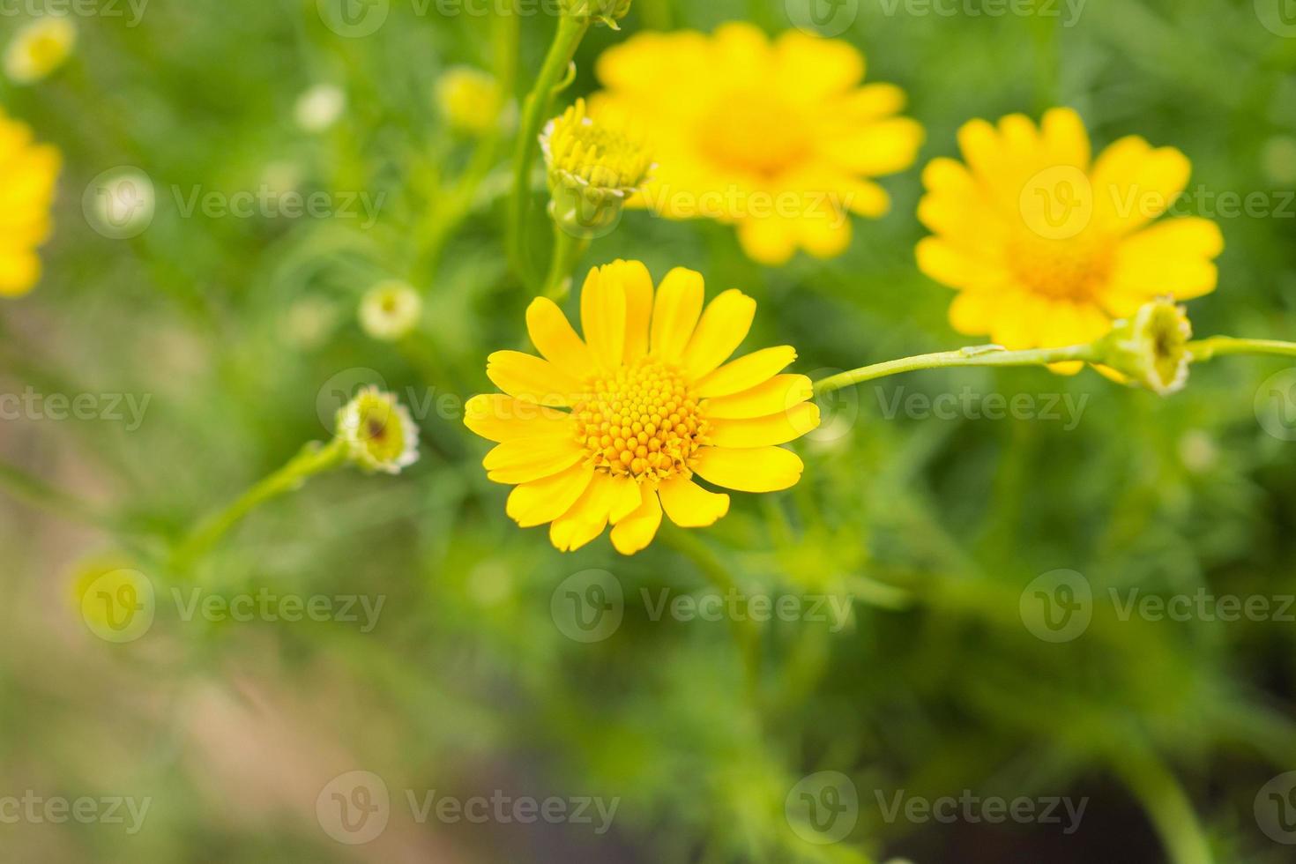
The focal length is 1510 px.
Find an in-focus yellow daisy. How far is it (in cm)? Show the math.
Pixel: (640, 411)
Edges: (482, 436), (809, 380)
Apparent span = sqrt((809 - 482)**2 + (436 - 380)**2) = 332 px
True span ~ 2.4 cm
Distance from the camera = focal length * true span / apparent span = 1510 * 2.4 / 332 = 10.9 cm
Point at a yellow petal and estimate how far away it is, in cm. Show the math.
Pixel: (1165, 263)
Edges: (1105, 297), (1222, 234)
Apparent span = sqrt((1222 - 1105)**2 + (297 - 234)**2) = 133 px
True span ~ 1.1 cm
Distance from the camera = focal length * true span / apparent span = 1510 * 1.1 / 133 = 12.5 cm
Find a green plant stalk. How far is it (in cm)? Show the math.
Pixel: (962, 361)
Edges: (814, 386), (1099, 347)
Apparent span = sqrt((1099 - 814)**2 + (386 - 347)**2) = 288 px
True span ~ 1.9 cm
Distance from the camera = focal length * true span / apparent span = 1510 * 1.9 / 288 = 10.0 cm
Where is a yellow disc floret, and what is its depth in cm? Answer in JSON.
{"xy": [642, 421], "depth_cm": 11.1}
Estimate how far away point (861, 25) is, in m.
0.181
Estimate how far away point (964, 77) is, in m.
0.173
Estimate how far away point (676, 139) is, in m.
0.147
